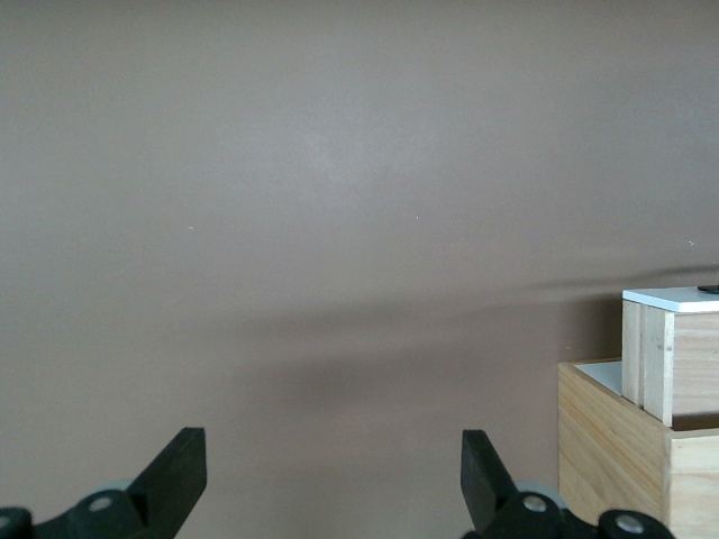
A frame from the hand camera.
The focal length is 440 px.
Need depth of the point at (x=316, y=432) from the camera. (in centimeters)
56.2 centimeters
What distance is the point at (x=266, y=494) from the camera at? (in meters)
0.570 meters
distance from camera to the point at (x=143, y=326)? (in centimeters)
53.4 centimeters
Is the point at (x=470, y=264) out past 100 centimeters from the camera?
no
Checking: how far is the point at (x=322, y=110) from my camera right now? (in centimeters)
51.0 centimeters
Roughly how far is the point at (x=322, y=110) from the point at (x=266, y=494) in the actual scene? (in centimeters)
49.3 centimeters
